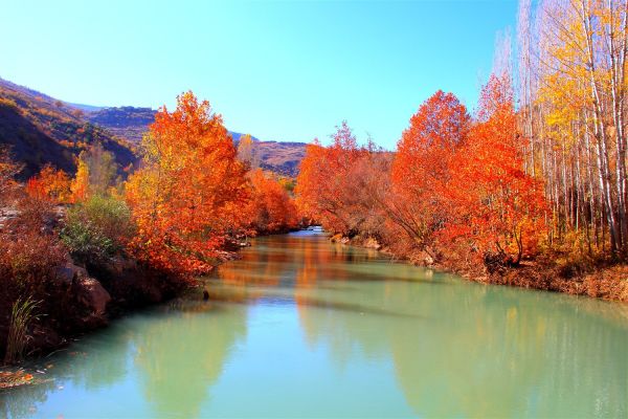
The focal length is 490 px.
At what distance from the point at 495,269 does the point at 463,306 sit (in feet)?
16.9

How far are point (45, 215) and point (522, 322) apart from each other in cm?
1299

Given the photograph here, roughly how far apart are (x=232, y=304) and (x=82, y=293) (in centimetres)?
463

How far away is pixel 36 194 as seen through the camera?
1484 centimetres

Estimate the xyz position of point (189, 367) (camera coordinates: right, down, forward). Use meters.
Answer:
(-2.26, 2.87, 8.95)

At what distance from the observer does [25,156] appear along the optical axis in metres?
48.8

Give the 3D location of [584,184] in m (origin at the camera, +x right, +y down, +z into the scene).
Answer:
(10.82, -0.98, 19.64)

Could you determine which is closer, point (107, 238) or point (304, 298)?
point (107, 238)

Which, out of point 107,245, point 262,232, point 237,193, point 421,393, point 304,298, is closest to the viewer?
point 421,393

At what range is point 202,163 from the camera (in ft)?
64.1

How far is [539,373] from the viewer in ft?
30.3

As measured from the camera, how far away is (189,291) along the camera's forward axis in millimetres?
15492

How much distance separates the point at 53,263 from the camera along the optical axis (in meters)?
9.93

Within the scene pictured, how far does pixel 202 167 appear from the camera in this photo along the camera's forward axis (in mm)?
19516

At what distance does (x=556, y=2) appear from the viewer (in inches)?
736

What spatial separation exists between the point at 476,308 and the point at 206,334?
28.8 feet

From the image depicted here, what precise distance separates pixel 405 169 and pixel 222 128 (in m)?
10.5

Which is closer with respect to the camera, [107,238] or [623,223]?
[107,238]

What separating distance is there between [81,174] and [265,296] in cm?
3631

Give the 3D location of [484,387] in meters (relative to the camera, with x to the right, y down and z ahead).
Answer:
(2.87, 3.00, 8.30)

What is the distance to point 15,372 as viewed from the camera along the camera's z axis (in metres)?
7.77

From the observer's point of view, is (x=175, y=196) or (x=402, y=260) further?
(x=402, y=260)

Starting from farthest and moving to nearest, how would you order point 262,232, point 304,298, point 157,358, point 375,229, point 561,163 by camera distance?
point 262,232
point 375,229
point 561,163
point 304,298
point 157,358
